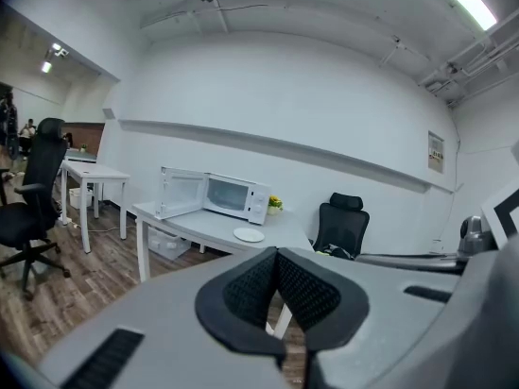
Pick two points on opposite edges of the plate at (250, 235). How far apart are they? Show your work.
Actual span: about 14.9 cm
Edges: (234, 235), (264, 235)
Span in pixels = 264 - 234 = 30 px
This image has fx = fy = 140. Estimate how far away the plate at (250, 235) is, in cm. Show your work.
Distance from the camera = focal length * actual span / span in pixels = 140 * 14.9 / 30 = 69.5 cm
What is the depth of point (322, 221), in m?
1.395
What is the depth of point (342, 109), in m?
1.461
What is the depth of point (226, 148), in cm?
160.9
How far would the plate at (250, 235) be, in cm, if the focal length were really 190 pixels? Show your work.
Distance from the camera = focal length * actual span / span in pixels = 190 * 14.9 / 30 = 94.4 cm
